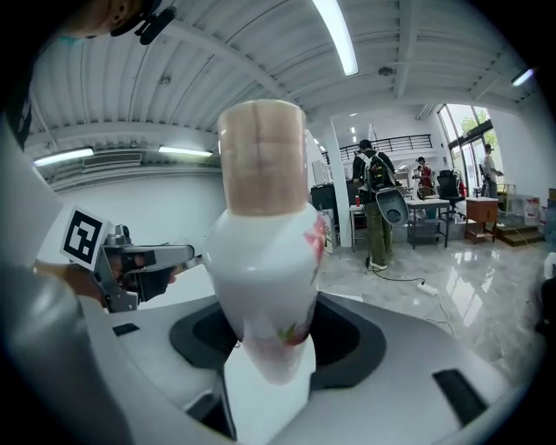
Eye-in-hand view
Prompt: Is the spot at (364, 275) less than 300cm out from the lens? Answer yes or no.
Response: Yes

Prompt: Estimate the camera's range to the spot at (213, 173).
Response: Roughly 370.1cm

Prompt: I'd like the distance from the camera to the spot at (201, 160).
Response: Roughly 314.8cm

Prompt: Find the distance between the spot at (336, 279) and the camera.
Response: Roughly 154.1cm

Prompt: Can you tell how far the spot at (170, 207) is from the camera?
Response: Roughly 276.8cm

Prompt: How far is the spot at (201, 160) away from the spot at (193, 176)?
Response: Roughly 54.1cm

